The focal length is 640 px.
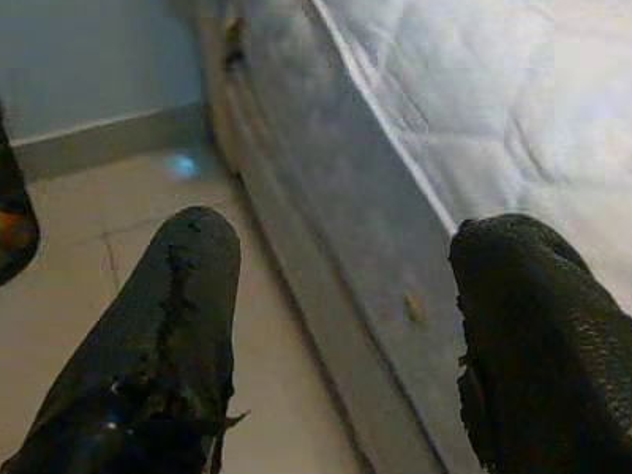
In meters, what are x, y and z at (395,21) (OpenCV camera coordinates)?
(0.064, -0.171, 0.493)

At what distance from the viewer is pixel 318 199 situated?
0.66m

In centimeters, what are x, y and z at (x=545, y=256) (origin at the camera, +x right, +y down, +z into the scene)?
(3.0, 0.2, 8.3)

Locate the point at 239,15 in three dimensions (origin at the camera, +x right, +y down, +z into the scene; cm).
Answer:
(-10.0, -29.3, 81.8)

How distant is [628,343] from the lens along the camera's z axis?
0.07 m

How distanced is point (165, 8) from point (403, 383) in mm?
729

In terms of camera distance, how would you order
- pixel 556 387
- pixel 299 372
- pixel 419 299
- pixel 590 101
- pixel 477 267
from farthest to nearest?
1. pixel 299 372
2. pixel 419 299
3. pixel 590 101
4. pixel 477 267
5. pixel 556 387

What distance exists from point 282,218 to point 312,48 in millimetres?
310

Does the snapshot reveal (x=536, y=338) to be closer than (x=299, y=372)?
Yes

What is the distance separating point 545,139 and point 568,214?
53 mm

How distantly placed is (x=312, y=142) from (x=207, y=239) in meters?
0.55

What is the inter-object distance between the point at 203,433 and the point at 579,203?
13.63 inches

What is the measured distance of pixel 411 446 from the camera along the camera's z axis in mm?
614

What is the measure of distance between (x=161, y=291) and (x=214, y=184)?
3.537 ft

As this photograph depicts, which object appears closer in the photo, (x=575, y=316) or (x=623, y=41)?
(x=575, y=316)

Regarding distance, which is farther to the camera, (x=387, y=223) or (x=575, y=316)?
(x=387, y=223)

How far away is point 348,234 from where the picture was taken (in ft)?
2.00

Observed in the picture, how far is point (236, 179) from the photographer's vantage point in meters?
1.15

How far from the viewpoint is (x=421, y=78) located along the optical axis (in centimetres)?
46.1

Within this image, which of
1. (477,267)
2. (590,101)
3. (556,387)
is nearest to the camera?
(556,387)

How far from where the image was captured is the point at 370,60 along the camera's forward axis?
497 millimetres

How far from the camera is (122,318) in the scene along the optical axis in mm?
71

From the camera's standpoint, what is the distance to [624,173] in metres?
0.36
